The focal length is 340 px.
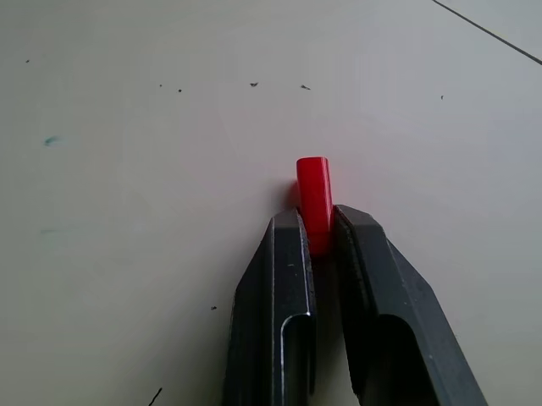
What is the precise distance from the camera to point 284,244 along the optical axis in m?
0.073

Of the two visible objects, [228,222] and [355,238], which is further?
[228,222]

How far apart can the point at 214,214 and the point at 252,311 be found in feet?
0.173

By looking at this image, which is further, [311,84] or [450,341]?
[311,84]

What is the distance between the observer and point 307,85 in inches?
5.50

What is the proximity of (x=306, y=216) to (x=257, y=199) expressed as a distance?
0.024 metres

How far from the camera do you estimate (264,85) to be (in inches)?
5.51

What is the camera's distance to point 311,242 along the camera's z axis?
9.3 centimetres

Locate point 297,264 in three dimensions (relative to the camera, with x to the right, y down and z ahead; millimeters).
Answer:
(6, 13, 68)

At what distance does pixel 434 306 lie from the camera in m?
0.063

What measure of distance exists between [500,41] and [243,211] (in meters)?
0.147

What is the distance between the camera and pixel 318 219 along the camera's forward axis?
94mm

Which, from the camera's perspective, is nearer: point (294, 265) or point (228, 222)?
point (294, 265)

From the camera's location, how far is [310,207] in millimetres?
96

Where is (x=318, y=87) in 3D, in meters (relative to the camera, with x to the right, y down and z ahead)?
(0.021, -0.048, 0.139)

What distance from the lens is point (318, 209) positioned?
3.75 inches

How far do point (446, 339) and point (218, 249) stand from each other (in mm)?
66
